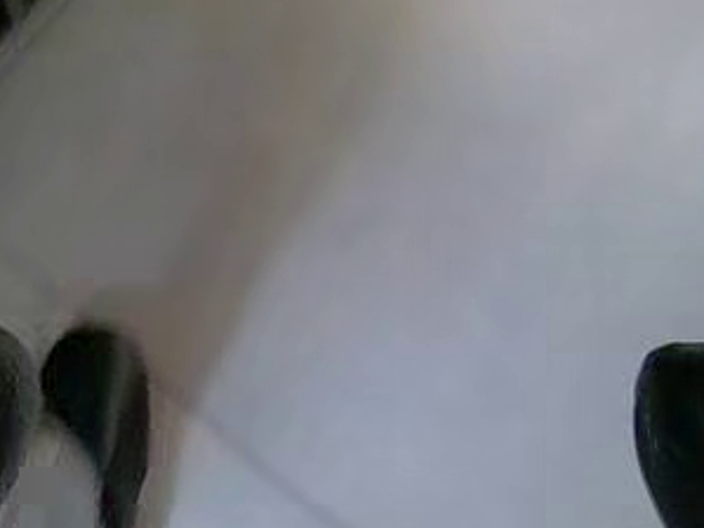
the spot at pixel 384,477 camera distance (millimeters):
649
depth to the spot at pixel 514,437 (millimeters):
668
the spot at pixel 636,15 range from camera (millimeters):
690
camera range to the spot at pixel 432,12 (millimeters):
660
